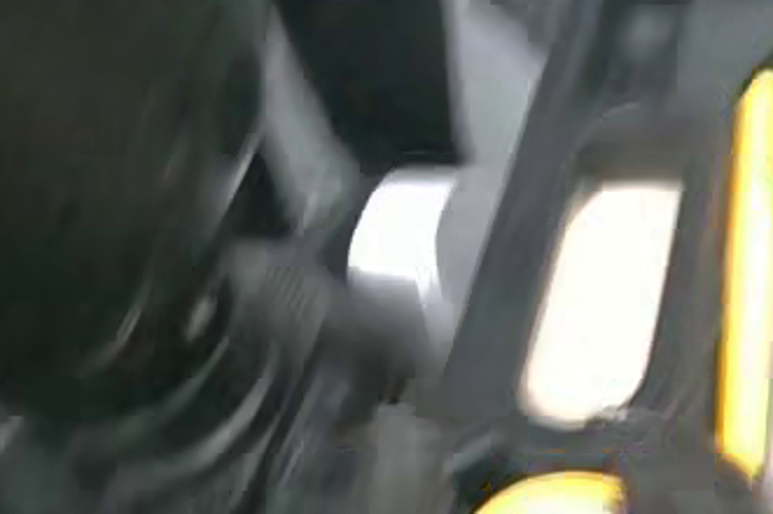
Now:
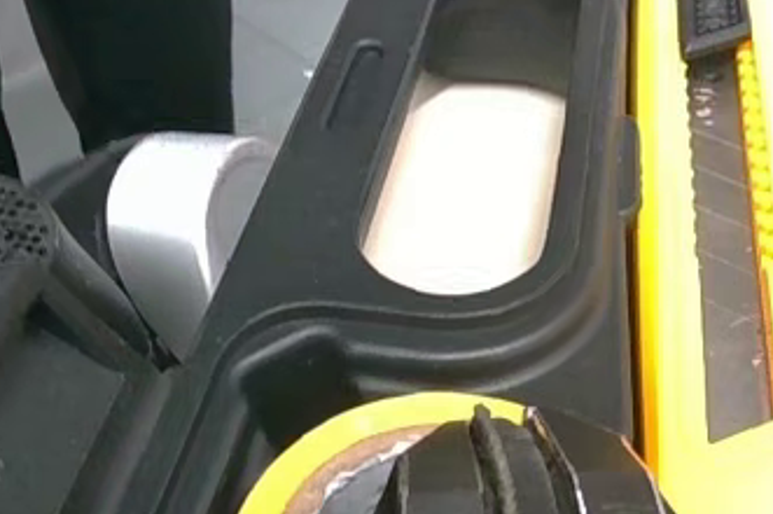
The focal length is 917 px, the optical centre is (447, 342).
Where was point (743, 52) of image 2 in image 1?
out of view
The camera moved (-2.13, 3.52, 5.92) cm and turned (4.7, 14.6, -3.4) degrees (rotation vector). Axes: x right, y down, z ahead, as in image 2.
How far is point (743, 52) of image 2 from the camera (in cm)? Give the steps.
Match in image 1: out of view, so can't triangulate
Depth ≈ 16.6 cm
